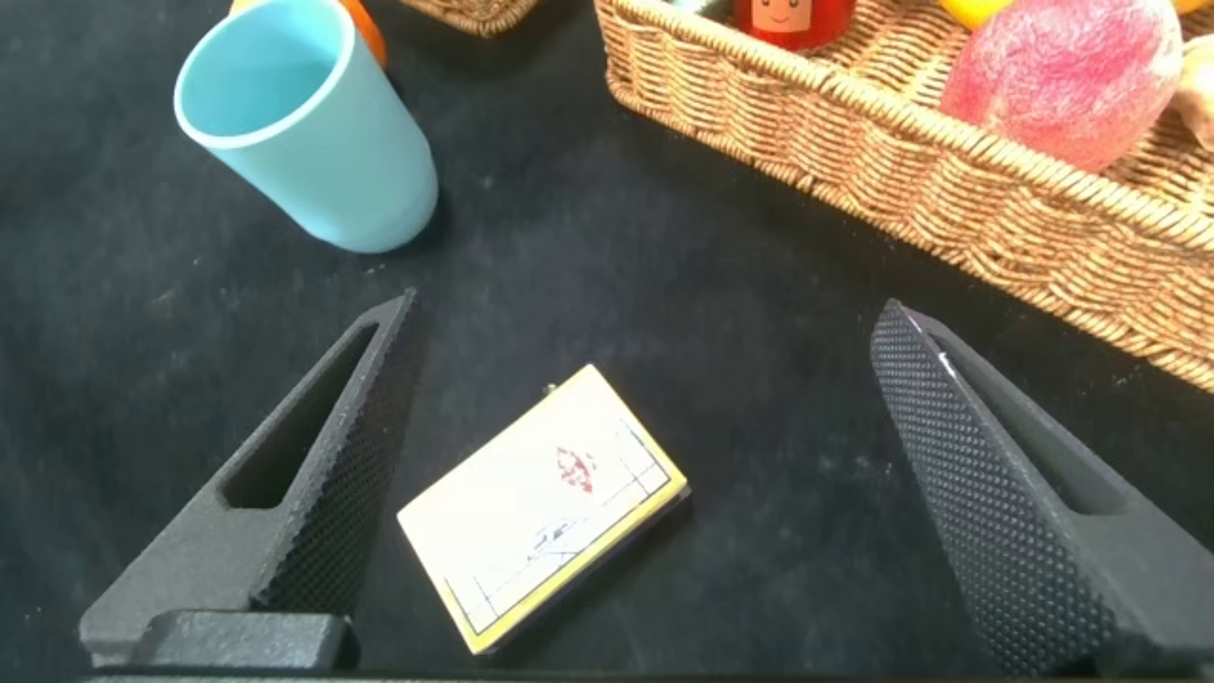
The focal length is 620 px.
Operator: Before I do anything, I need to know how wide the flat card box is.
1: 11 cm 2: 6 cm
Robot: 2
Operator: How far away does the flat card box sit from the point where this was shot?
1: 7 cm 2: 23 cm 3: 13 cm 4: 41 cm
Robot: 2
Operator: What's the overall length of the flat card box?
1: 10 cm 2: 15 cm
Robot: 1
